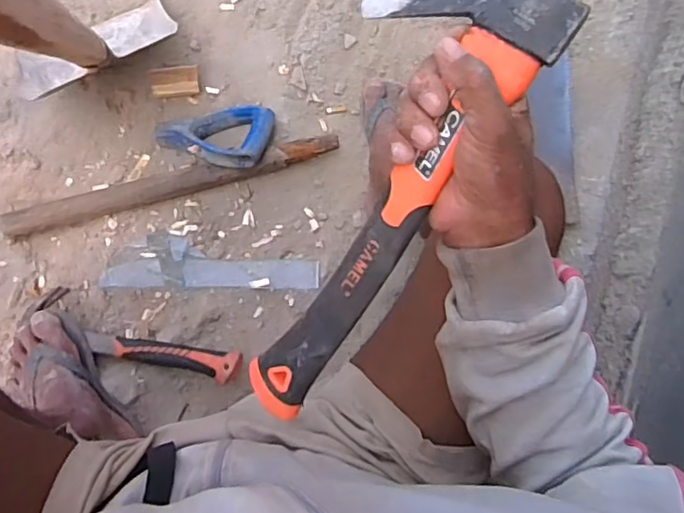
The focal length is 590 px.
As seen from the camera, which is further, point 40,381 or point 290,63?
point 290,63

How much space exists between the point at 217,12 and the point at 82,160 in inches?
13.52

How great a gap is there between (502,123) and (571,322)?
0.143 m

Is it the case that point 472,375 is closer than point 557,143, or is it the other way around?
point 472,375

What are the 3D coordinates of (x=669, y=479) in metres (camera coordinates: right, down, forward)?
(0.206, 0.139, 0.379)

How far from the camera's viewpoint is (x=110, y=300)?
0.882 m

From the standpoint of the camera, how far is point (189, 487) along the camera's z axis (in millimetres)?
476

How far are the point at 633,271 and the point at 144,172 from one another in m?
0.721

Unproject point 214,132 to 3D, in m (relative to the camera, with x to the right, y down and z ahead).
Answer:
(-0.205, -0.202, 0.938)

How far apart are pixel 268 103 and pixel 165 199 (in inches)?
8.99

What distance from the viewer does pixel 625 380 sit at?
669mm

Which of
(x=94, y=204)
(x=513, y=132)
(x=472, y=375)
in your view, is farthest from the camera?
(x=94, y=204)

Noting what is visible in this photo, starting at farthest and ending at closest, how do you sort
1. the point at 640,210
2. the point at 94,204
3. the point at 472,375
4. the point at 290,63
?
the point at 290,63 > the point at 94,204 > the point at 640,210 > the point at 472,375

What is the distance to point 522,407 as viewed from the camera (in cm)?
42.6

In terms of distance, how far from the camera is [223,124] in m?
0.925

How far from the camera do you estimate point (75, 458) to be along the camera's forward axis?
52.9cm

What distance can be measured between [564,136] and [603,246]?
0.190 metres

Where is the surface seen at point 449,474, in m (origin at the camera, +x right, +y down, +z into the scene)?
(0.090, 0.179, 0.504)

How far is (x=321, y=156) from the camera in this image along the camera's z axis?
0.938 m

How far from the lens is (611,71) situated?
0.937m

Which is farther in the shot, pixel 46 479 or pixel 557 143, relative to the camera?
pixel 557 143

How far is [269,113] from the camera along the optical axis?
0.916 metres

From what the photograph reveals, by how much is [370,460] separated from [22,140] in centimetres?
76.6
